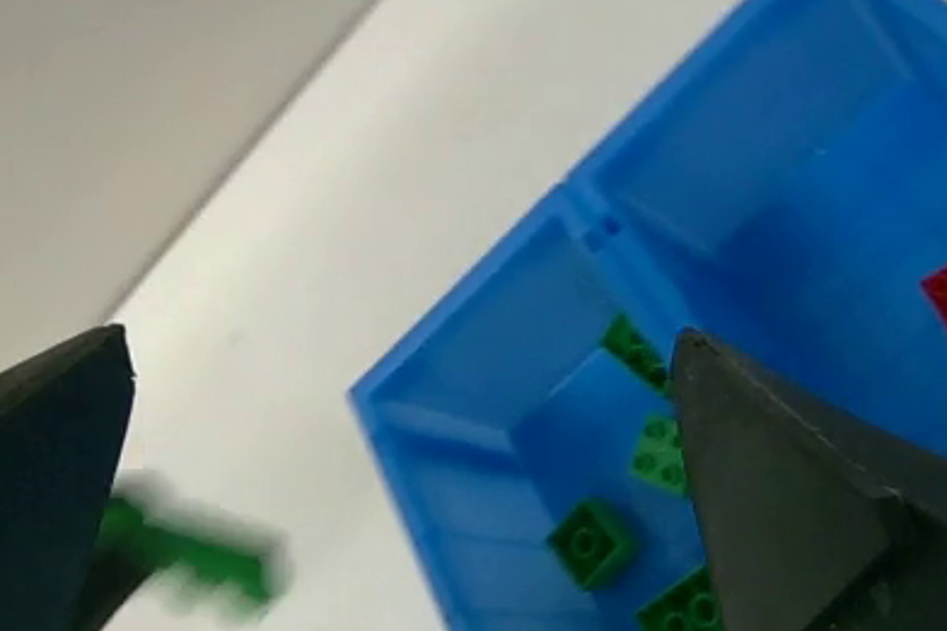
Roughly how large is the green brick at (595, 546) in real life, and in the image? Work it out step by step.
Actual size ≈ 3.5 cm
Endpoints: (571, 514), (616, 574)
Size in the image = √((616 − 571)² + (574 − 514)²) = 75 px
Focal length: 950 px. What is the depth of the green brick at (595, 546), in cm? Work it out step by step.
Distance from the camera = focal length × actual size ÷ size in the image = 950 × 3.5 ÷ 75 = 44.3 cm
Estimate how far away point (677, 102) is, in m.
0.400
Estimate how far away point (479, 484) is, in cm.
47.3
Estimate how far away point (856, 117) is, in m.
0.456
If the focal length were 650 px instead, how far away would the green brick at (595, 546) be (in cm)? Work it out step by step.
Distance from the camera = focal length × actual size ÷ size in the image = 650 × 3.5 ÷ 75 = 30.3 cm
